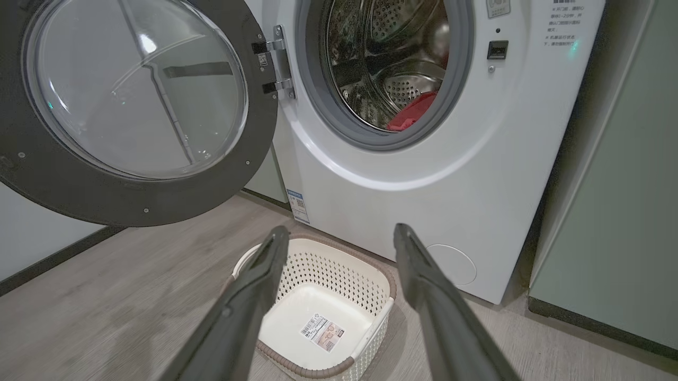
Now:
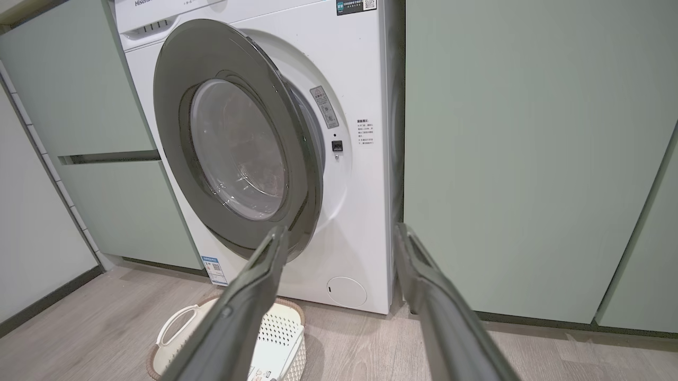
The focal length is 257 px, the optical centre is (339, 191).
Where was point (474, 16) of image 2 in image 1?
out of view
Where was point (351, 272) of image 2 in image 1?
[466, 243]
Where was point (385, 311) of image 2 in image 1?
[496, 299]
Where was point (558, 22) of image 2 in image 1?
out of view
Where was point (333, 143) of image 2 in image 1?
[492, 45]
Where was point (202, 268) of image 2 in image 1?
[286, 201]
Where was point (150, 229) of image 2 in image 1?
hidden
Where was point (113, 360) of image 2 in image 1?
[199, 274]
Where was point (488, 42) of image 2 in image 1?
out of view
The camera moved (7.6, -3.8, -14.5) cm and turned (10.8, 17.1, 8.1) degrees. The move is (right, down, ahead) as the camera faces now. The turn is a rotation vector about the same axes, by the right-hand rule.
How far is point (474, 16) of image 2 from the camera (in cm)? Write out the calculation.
Match in image 1: out of view, so can't triangulate
Depth by eye: about 38.4 cm
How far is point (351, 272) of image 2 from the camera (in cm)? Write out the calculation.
Match in image 1: (466, 243)
Lens distortion: small
With the camera's turn undone = (466, 243) rotated by (-10.8, -17.1, -8.1) degrees = (393, 275)
Disparity in x = 393 - 351 = 42 px
Pixels from centre = 393 - 339 = 54 px
Depth = (focal length * move right - pixels from centre * move ahead) / disparity = (257 * 7.6 - 54 * (-14.5)) / 42 = (1953.2 - (-783)) / 42 = 2736.2 / 42 = 65.1 cm
